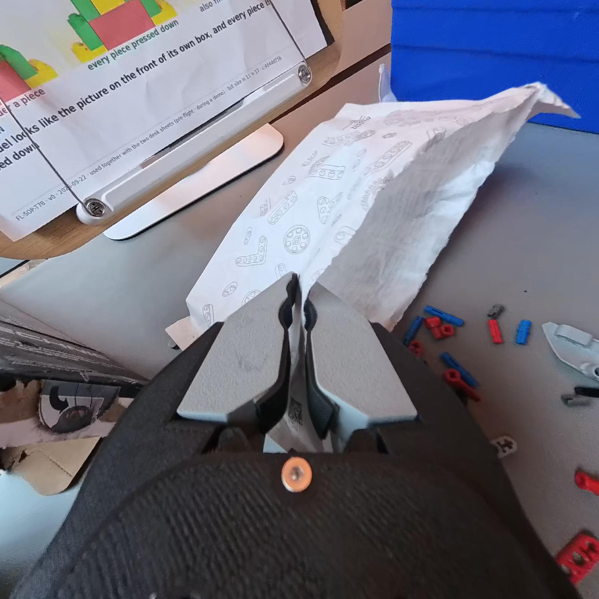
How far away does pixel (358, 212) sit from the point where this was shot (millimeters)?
It's roughly 116 mm from the lens.
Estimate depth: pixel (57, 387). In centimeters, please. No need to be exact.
10 cm from the camera.
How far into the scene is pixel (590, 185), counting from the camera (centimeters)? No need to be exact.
Maybe 20 cm.
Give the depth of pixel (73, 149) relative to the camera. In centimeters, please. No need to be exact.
That's 16 cm.
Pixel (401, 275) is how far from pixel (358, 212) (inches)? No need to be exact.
My estimate is 3 in.
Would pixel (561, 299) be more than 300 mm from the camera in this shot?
No.
